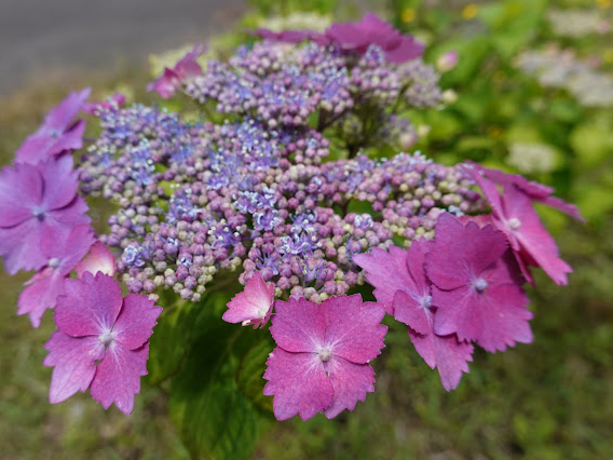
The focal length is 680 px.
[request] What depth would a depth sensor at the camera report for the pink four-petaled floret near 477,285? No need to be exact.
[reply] around 6 inches
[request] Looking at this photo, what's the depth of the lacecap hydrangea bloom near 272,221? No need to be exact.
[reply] around 6 inches
